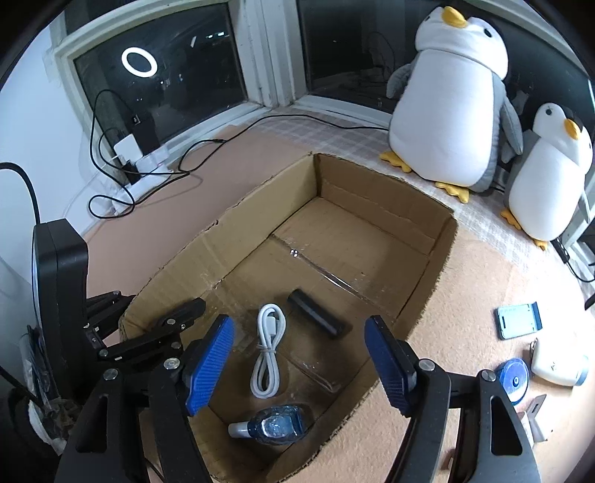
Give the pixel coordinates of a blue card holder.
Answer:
[519,320]

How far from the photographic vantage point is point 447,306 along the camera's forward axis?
18.3 cm

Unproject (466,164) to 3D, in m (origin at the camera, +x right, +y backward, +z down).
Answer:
(0.218, -0.220, -0.122)

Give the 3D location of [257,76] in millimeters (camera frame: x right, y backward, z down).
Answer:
(-99, -423, -444)

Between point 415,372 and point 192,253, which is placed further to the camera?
point 192,253

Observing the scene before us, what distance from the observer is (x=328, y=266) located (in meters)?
0.216

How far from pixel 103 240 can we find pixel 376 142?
513 millimetres

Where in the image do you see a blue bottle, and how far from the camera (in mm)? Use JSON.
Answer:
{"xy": [277, 425], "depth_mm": 127}

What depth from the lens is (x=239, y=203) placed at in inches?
7.62

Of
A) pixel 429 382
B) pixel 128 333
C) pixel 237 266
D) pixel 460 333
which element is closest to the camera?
pixel 429 382

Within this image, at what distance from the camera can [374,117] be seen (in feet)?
1.268

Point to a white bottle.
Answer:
(558, 368)

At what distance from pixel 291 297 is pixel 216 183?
9.00 inches

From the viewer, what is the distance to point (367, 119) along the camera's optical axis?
395 millimetres

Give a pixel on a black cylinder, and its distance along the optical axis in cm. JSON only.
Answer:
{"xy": [316, 313], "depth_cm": 18.3}

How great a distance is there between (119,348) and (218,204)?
0.748 feet

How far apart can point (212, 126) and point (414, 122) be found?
0.424 m

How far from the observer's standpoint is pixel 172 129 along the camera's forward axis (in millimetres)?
399

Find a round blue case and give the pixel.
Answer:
[513, 381]

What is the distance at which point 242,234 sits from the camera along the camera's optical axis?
8.41 inches

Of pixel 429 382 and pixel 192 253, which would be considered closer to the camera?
pixel 429 382

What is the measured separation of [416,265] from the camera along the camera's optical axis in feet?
0.669

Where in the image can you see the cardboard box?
(428, 256)
